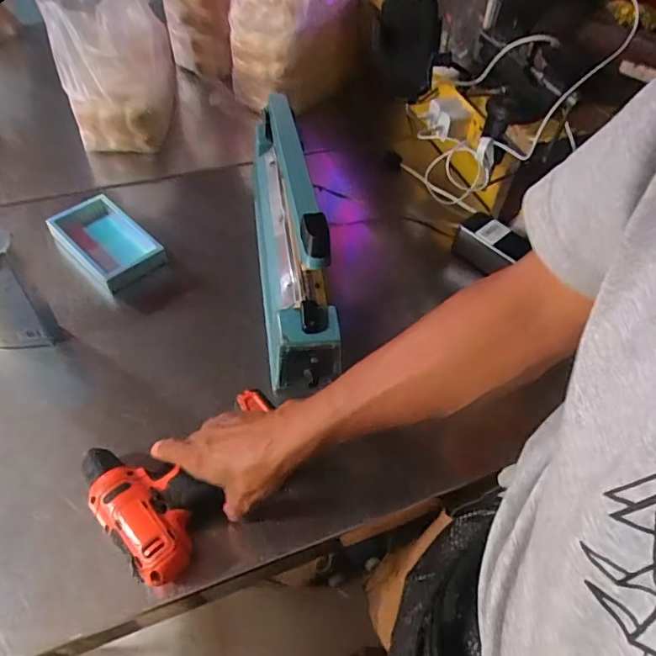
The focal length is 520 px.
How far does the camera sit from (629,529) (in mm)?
201

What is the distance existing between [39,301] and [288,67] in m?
0.567

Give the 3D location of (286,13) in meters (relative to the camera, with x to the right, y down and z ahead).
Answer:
(-0.064, -0.483, 0.798)

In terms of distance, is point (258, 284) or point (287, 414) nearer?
point (287, 414)

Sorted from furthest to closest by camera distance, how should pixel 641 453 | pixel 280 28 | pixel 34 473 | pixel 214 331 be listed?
pixel 280 28, pixel 214 331, pixel 34 473, pixel 641 453

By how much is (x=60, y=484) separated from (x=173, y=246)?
35.6cm

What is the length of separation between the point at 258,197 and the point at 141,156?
271 mm

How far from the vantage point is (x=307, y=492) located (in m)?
0.527

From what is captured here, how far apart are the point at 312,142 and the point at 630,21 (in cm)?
47.4

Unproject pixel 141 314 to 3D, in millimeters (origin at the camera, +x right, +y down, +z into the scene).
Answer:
(-240, -18, 666)

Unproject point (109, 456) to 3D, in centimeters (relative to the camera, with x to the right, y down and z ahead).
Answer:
(-21.7, 12.8, 51.6)

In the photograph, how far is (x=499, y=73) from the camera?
605 millimetres

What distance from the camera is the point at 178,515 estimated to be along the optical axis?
1.555 feet

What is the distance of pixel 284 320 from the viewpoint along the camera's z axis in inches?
22.03

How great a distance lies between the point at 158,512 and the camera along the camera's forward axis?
0.473 m

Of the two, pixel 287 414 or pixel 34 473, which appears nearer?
pixel 287 414

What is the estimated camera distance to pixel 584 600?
0.217 metres

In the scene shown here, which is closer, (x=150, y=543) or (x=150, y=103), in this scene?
(x=150, y=543)

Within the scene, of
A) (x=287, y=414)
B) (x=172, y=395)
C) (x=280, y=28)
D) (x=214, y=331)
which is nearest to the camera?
(x=287, y=414)

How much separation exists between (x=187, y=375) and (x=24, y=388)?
180mm

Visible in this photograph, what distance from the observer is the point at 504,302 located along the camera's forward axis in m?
0.342

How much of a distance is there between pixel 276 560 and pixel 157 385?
0.800 ft

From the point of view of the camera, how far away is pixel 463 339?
35.7 centimetres
